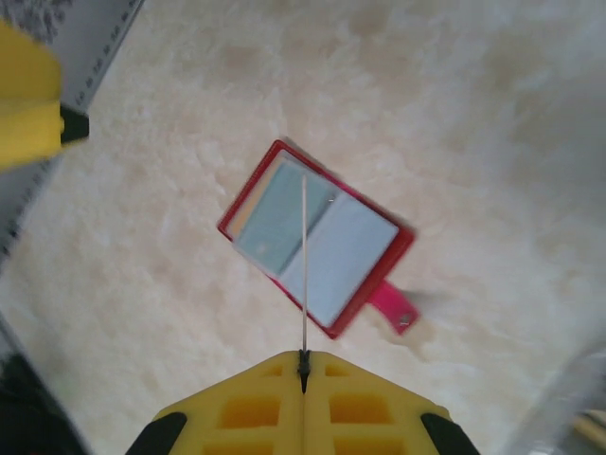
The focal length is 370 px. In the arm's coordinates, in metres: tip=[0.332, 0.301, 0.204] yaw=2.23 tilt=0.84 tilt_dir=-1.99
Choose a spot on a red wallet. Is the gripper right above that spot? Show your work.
Red wallet: at (375, 291)
Going straight down, the gripper lands at: (433, 345)
Offset right in the picture ≈ -0.039 m
Offset up in the picture ≈ 0.040 m
Picture right, in the arm's axes = (cos(yaw), sin(yaw)) = (cos(2.23), sin(2.23)) = (-0.612, 0.790)
Picture up, in the arm's axes = (-sin(yaw), cos(yaw)) = (-0.790, -0.612)
Move = offset right · picture right + offset up · picture up = -0.039 · (-0.612, 0.790) + 0.040 · (-0.790, -0.612) = (-0.008, -0.055) m
Goal = tip + move = (0.332, 0.301) + (-0.008, -0.055) = (0.324, 0.246) m
Distance to move = √((-0.008)² + (-0.055)²) = 0.056 m
Lined up (within 0.02 m)? 0.056 ≥ 0.02, so no
